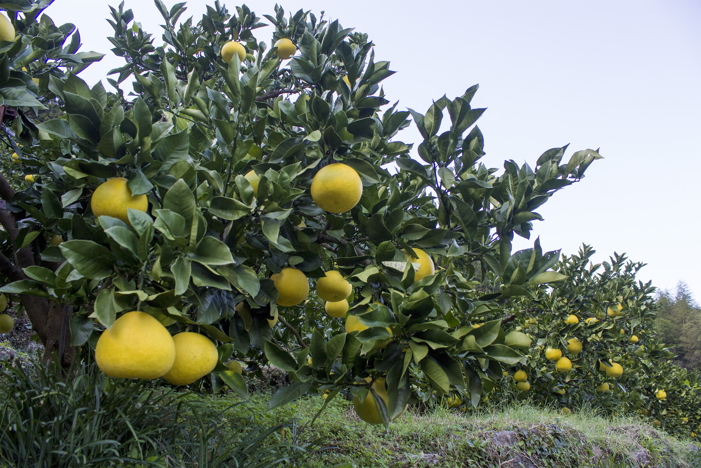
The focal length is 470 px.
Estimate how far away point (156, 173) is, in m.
0.97
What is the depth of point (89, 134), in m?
0.93
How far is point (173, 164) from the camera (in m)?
0.98
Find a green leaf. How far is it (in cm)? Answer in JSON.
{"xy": [88, 258], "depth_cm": 82.5}
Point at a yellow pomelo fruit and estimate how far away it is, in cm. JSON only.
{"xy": [135, 348], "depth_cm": 76.8}
